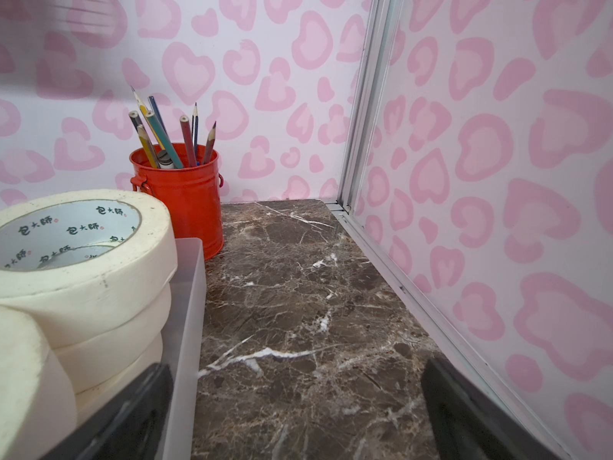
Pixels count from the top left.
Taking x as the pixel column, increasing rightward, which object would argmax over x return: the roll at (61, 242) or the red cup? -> The red cup.
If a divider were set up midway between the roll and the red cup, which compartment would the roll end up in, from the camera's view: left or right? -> Left.
